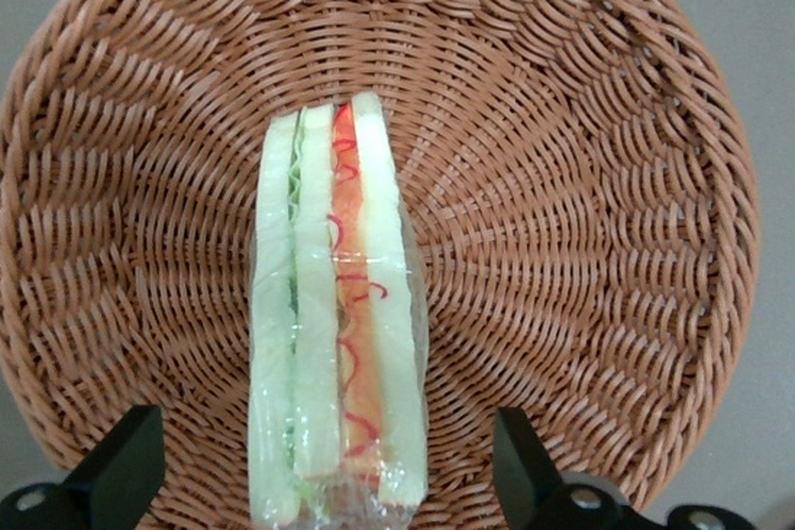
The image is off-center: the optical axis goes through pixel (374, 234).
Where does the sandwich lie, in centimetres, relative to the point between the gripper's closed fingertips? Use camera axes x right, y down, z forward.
(0.1, -2.9, 0.4)

